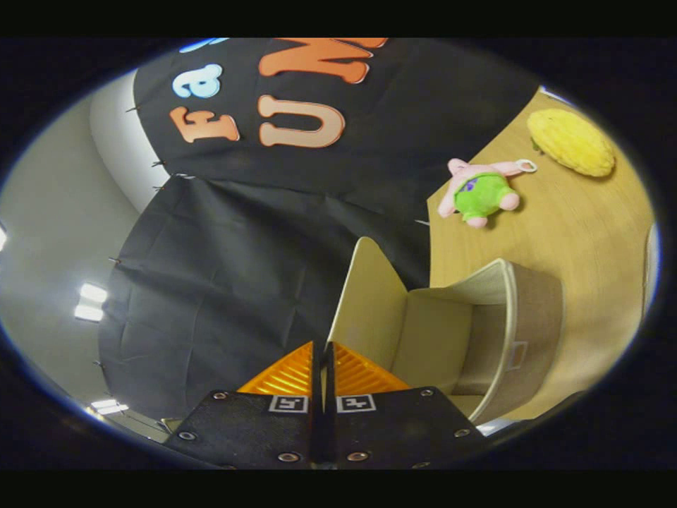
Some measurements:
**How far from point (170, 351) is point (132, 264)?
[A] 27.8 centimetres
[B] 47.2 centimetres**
[B] 47.2 centimetres

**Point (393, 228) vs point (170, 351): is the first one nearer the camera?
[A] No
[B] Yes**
[A] No

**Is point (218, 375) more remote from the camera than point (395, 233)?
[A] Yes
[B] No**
[B] No

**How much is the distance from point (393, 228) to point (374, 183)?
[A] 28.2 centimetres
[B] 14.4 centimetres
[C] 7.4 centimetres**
[A] 28.2 centimetres

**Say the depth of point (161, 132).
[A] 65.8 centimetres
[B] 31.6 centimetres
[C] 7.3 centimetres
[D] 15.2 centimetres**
[A] 65.8 centimetres

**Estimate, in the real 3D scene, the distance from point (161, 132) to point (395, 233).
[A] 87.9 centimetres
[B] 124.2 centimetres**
[B] 124.2 centimetres

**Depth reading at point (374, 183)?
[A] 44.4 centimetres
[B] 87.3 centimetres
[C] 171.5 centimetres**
[B] 87.3 centimetres

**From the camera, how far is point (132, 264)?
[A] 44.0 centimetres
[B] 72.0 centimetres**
[B] 72.0 centimetres

